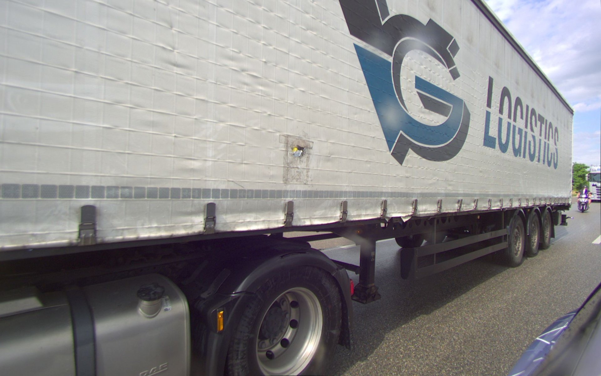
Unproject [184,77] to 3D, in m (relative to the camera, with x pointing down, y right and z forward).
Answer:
(-0.49, -0.53, 1.47)

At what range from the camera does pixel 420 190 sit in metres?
3.11

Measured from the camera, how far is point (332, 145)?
2147mm

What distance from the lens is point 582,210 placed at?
61.8ft

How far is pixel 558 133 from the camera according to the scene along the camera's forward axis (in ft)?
25.5

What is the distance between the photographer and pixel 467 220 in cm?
577

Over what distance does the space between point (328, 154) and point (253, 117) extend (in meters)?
0.69

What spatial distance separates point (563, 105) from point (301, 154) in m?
9.65

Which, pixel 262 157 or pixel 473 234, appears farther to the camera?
pixel 473 234

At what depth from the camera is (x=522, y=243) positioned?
6.08 metres

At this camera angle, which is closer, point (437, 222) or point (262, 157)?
point (262, 157)

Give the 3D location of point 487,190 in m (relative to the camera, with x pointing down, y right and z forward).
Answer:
(0.08, 2.62, 4.26)

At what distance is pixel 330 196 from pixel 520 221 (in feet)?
18.0

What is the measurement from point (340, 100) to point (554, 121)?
25.6ft

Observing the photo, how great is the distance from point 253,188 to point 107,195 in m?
0.81

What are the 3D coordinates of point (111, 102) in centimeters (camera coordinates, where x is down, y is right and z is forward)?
(-33, -77, 130)

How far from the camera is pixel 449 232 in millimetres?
6872

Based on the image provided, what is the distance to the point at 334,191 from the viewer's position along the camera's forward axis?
8.37 ft

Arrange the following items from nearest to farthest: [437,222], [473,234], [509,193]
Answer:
[437,222] → [509,193] → [473,234]

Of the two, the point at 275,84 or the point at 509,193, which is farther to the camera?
the point at 509,193

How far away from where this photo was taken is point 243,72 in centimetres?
168

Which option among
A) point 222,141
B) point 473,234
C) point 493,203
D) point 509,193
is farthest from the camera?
point 473,234

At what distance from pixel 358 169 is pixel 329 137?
1.43 ft
